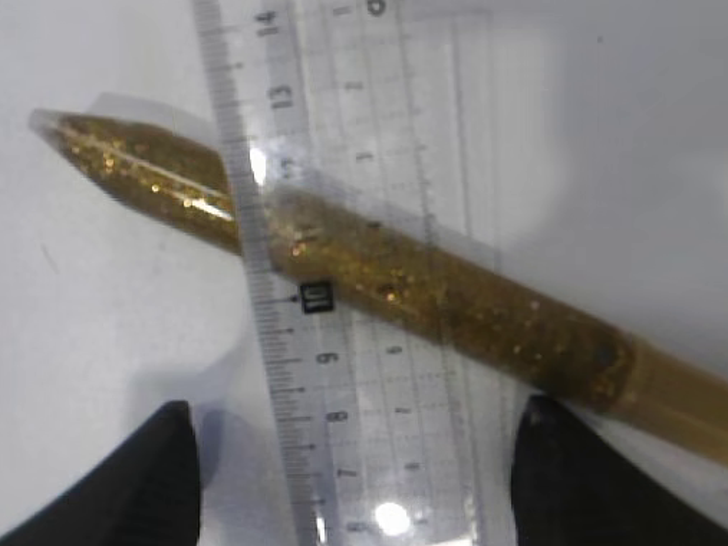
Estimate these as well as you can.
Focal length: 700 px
For the fingers to line up with the gold glitter glue pen at <385, 288>, the hand should shift 5 millimetres to the right.
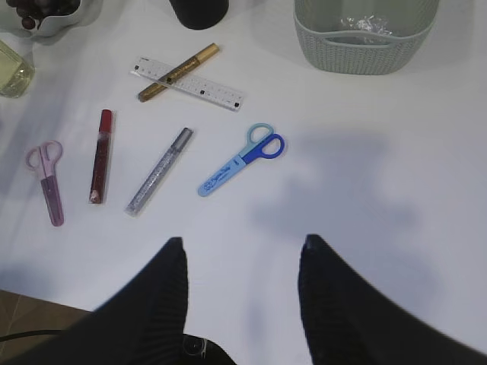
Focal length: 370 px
For the fingers to line up with the blue scissors at <242, 159>, the hand should shift 7 millimetres to the right.
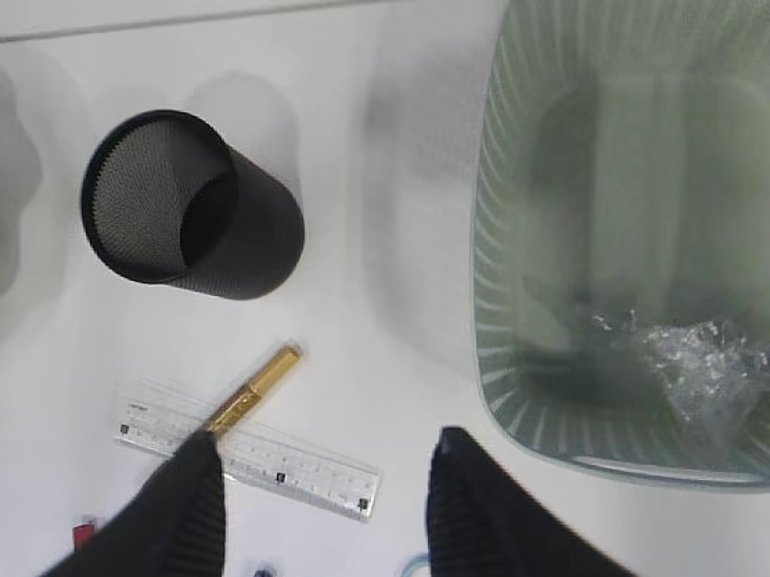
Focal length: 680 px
For the fingers to line up with the basket at <500, 264>, the hand should shift 94 millimetres to the right.
